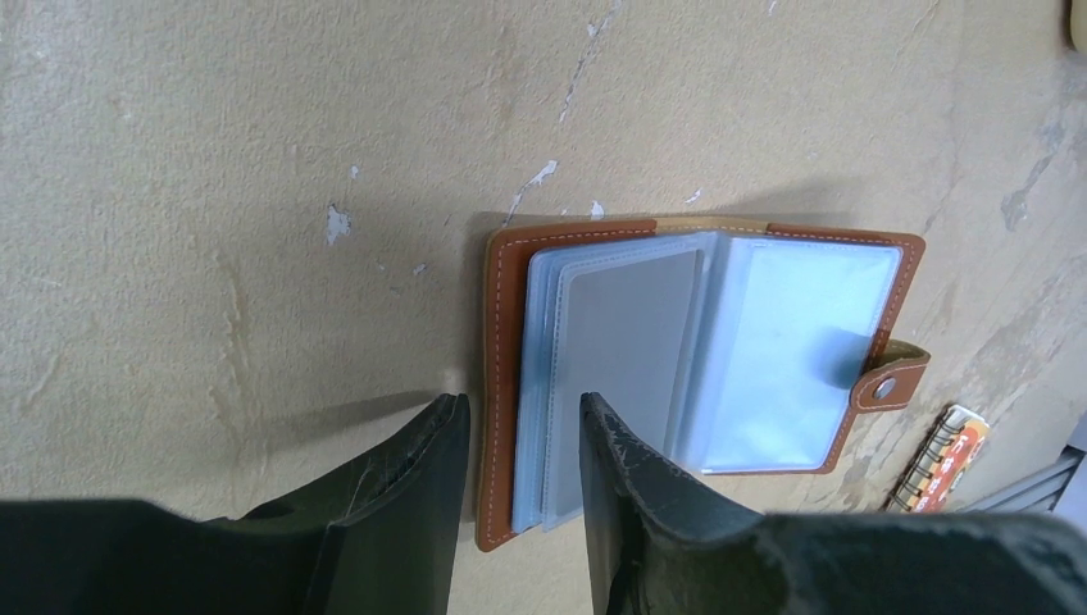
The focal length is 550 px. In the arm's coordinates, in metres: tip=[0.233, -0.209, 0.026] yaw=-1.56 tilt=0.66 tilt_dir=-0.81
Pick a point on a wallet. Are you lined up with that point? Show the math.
Wallet: pixel (714, 319)
Going straight down, the gripper lands at: (509, 391)
Gap right in the picture ≈ 0.075 m
Gap up in the picture ≈ 0.007 m
Picture right, in the arm's axes = (cos(yaw), sin(yaw)) = (cos(-1.56), sin(-1.56)) = (0.011, -1.000)
Picture up, in the arm's axes = (-sin(yaw), cos(yaw)) = (1.000, 0.011)
Move = gap right × picture right + gap up × picture up = 0.075 × (0.011, -1.000) + 0.007 × (1.000, 0.011) = (0.008, -0.075) m
Goal = tip + move = (0.233, -0.209) + (0.008, -0.075) = (0.241, -0.284) m
Distance to move = √(0.008² + (-0.075)²) = 0.075 m
Lined up (within 0.02 m)? 0.075 ≥ 0.02, so no
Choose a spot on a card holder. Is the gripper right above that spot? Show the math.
Card holder: pixel (904, 361)
Going straight down, the gripper lands at: (509, 391)
Gap right in the picture ≈ 0.127 m
Gap up in the picture ≈ -0.004 m
Picture right, in the arm's axes = (cos(yaw), sin(yaw)) = (cos(-1.56), sin(-1.56)) = (0.011, -1.000)
Picture up, in the arm's axes = (-sin(yaw), cos(yaw)) = (1.000, 0.011)
Move = gap right × picture right + gap up × picture up = 0.127 × (0.011, -1.000) + (-0.004) × (1.000, 0.011) = (-0.003, -0.127) m
Goal = tip + move = (0.233, -0.209) + (-0.003, -0.127) = (0.230, -0.336) m
Distance to move = √((-0.003)² + (-0.127)²) = 0.127 m
Lined up (within 0.02 m)? 0.127 ≥ 0.02, so no
